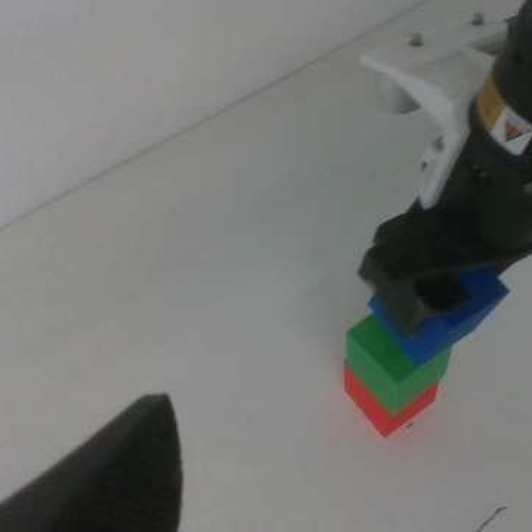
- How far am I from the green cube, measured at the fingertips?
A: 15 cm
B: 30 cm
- B
